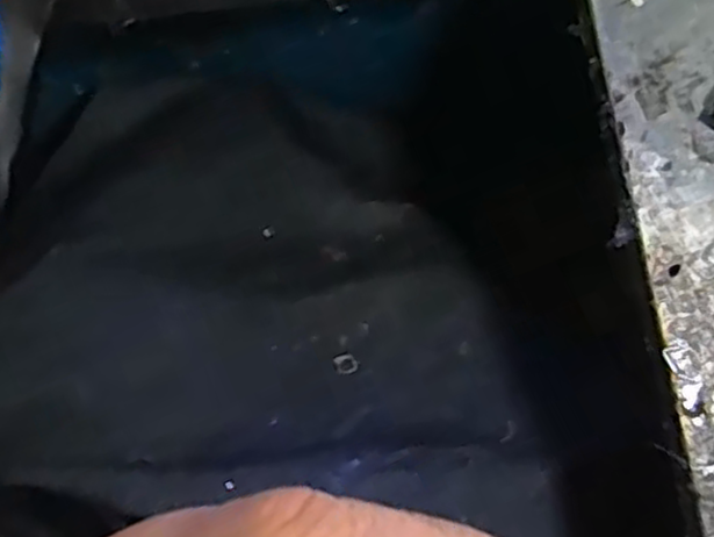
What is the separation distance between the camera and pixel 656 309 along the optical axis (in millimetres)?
336

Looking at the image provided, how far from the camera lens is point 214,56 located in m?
0.546

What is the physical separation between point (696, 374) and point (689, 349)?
0.035ft

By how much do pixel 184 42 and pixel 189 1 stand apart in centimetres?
14.7

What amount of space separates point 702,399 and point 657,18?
0.167m

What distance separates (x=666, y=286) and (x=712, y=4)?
0.131 m

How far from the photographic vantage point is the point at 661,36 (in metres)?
0.352

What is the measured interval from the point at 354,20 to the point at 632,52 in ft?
0.788

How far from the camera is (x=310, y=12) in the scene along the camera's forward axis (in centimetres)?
54.0

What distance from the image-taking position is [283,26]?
0.545 metres

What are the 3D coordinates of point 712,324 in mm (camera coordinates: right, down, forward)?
(148, 23, 333)

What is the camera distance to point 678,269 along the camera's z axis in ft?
1.105

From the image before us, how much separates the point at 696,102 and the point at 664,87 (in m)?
0.015

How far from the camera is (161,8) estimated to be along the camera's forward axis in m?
0.398

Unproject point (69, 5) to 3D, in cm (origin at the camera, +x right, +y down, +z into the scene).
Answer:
(-13.7, -12.6, 39.0)

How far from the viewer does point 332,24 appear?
0.544 meters

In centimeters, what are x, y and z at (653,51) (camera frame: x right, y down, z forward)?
(13.2, -9.6, 35.1)

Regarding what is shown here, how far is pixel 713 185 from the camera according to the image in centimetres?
34.2
